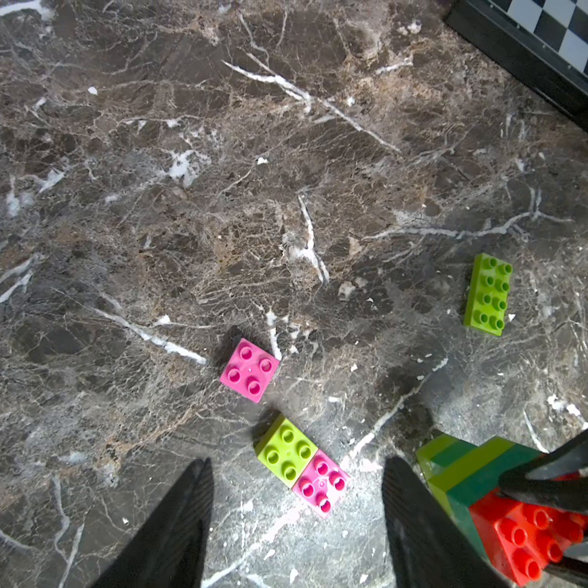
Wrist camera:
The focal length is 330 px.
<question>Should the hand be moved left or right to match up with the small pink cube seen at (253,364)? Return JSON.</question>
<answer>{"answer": "left"}</answer>
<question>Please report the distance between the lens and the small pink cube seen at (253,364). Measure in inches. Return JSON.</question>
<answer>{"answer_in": 9.1}</answer>
